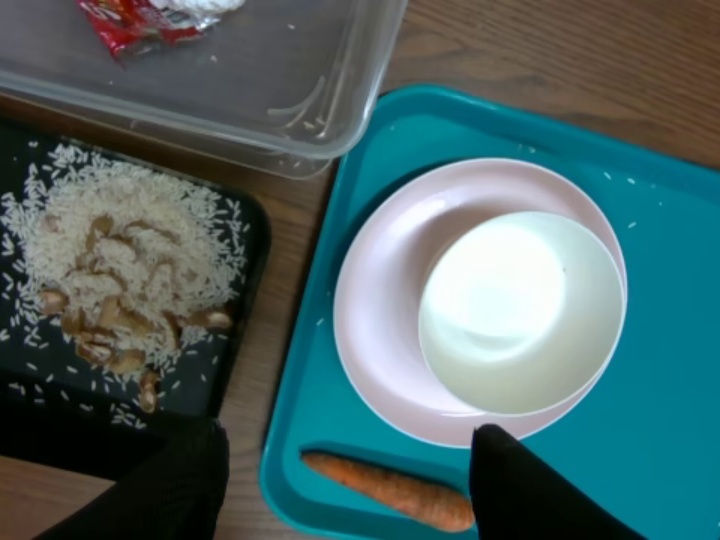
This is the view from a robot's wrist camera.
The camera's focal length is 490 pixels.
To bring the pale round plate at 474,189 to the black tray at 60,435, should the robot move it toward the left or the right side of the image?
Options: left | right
left
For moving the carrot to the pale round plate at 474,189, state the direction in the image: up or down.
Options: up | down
up
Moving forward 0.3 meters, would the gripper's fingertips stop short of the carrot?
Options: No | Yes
No
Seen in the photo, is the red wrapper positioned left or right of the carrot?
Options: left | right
left
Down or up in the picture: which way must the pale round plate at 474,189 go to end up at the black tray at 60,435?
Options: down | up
down
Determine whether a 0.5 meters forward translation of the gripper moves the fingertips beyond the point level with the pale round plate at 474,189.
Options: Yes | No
Yes
